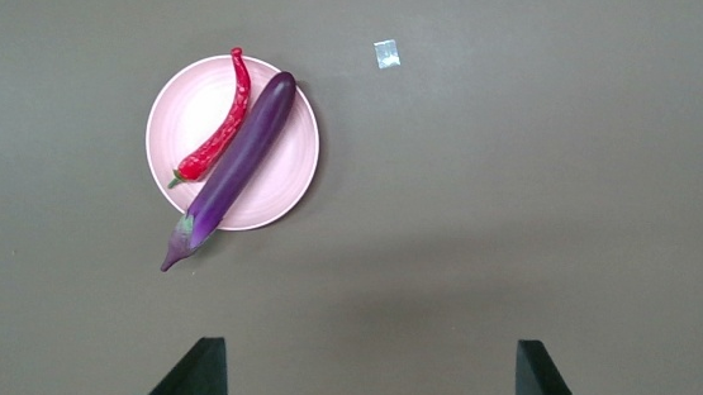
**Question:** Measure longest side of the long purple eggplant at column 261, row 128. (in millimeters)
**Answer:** 241 millimeters.

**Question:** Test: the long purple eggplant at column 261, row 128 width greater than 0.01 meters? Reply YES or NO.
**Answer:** YES.

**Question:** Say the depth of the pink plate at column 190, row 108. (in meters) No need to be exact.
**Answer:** 0.57 meters.

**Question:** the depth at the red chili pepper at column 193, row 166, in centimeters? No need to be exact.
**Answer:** 55 centimeters.

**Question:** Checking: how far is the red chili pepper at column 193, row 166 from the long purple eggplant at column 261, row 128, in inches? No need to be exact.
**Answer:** 4 inches.

